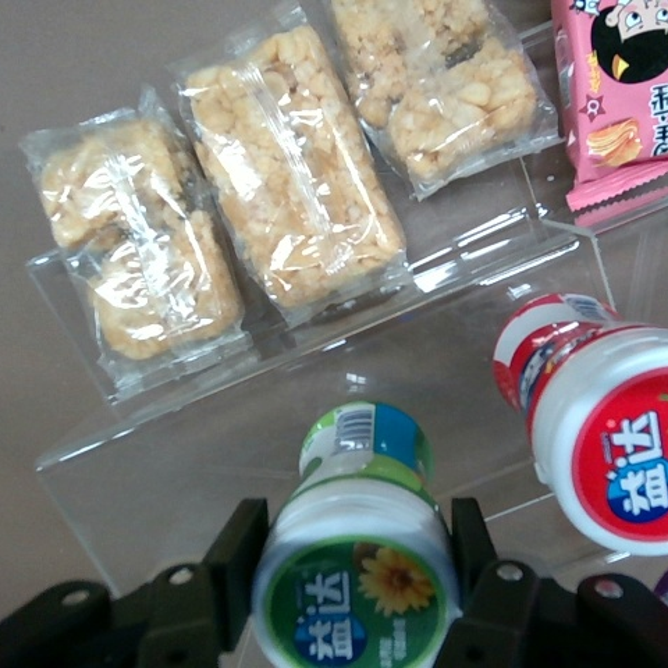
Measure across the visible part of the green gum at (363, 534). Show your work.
Actual size ≈ 4.5 cm
Edge pixels: (269, 534), (447, 534)
Apparent size = 447 − 269 = 178 px
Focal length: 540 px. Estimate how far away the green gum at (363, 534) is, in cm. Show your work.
Depth = focal length × actual size / apparent size = 540 × 4.5 / 178 = 13.7 cm
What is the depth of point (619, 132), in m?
0.21
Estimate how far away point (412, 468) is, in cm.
16.7
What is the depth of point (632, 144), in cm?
21.2
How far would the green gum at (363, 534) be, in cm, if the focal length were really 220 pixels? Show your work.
Depth = focal length × actual size / apparent size = 220 × 4.5 / 178 = 5.6 cm
